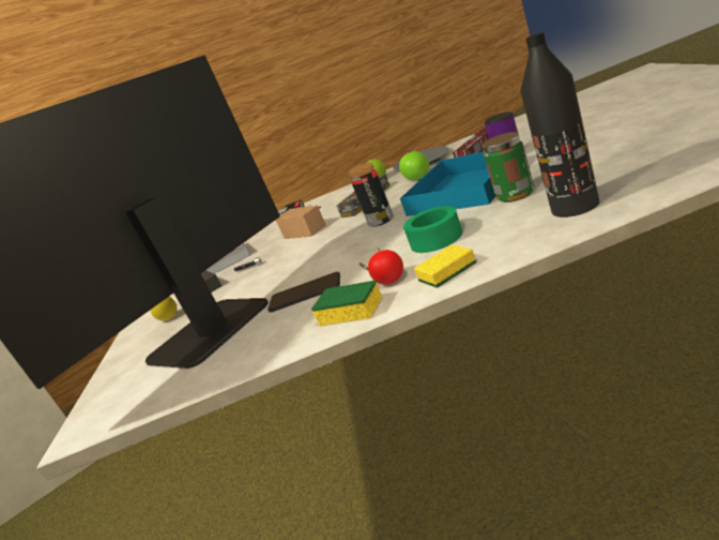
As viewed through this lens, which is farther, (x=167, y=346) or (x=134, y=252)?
(x=167, y=346)

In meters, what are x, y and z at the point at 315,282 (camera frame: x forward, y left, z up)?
(1.145, 0.089, -0.025)

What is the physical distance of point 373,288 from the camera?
37.74 inches

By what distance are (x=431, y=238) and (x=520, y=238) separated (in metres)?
0.170

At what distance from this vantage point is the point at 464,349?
219.5 centimetres

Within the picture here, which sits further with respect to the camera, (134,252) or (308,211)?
(308,211)

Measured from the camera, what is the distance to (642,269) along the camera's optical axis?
7.251ft

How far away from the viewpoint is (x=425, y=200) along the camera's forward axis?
1271 mm

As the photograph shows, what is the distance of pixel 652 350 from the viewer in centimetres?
177.8

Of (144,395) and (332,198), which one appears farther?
(332,198)

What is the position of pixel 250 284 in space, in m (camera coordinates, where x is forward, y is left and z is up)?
(1.305, 0.247, -0.033)

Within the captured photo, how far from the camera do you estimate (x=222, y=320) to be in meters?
1.129

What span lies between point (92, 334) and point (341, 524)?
40.10 inches

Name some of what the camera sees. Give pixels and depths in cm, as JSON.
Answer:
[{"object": "jar", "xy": [508, 167], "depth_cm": 111.6}, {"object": "ball", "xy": [165, 310], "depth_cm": 126.8}, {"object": "bottle", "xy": [557, 132], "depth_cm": 92.2}]

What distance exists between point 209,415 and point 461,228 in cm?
179.5

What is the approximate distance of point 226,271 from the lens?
146.3 centimetres

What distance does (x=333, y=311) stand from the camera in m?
0.950

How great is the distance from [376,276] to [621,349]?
1225mm
